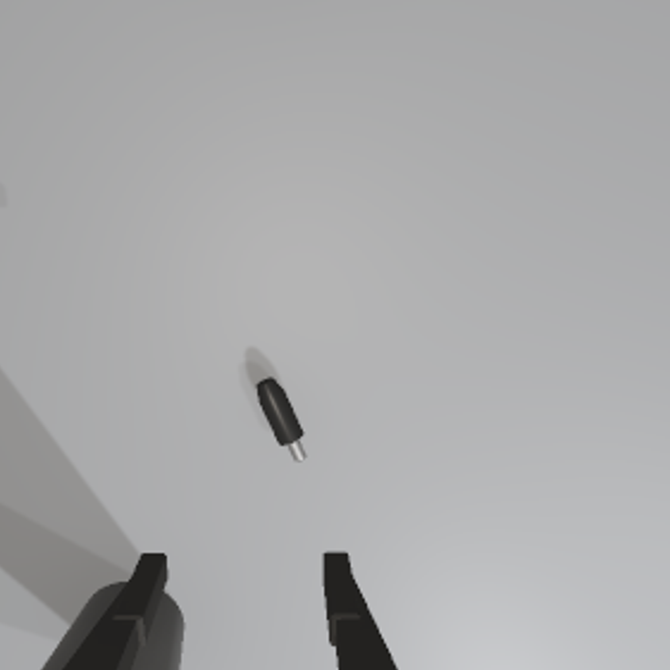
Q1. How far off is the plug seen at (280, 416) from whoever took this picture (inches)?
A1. 8.4 inches

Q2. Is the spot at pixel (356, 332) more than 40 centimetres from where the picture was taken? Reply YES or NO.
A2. NO

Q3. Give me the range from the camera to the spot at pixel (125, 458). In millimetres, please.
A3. 223 millimetres

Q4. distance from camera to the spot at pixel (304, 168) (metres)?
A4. 0.206 metres

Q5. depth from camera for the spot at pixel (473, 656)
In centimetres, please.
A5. 26.2 centimetres

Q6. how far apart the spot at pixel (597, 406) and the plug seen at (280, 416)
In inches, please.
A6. 5.4 inches

